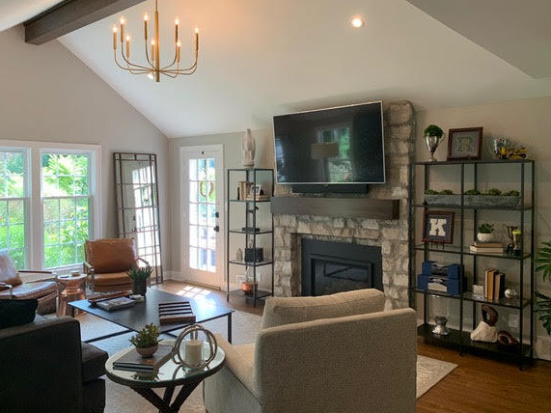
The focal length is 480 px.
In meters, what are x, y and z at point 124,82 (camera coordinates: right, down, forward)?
(-2.01, -1.65, 6.38)

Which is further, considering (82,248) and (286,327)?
(82,248)

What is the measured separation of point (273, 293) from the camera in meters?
5.93

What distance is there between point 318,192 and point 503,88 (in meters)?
2.21

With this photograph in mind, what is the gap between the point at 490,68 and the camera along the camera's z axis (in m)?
3.99

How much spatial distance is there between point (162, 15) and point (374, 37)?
2.22m

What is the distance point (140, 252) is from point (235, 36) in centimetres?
360

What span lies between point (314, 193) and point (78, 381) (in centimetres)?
341

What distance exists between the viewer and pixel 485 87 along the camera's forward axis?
4.19 m

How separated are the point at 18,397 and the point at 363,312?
192 centimetres

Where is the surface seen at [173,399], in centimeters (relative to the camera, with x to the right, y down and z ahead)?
(-71, 134, 336)

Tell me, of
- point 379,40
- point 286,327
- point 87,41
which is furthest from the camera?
point 87,41

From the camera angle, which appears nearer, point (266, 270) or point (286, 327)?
point (286, 327)

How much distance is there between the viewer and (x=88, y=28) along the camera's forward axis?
554cm

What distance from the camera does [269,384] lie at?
2258 millimetres

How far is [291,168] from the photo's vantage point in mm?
5614

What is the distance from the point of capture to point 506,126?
427 centimetres

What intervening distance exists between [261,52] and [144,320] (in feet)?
9.22

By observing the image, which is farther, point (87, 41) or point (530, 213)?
point (87, 41)

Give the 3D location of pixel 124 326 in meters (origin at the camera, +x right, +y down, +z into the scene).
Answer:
(-1.14, 0.91, 3.66)

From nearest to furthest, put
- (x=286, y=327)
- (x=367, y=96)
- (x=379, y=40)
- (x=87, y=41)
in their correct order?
(x=286, y=327) < (x=379, y=40) < (x=367, y=96) < (x=87, y=41)

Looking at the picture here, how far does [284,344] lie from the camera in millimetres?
2250

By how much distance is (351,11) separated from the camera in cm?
389
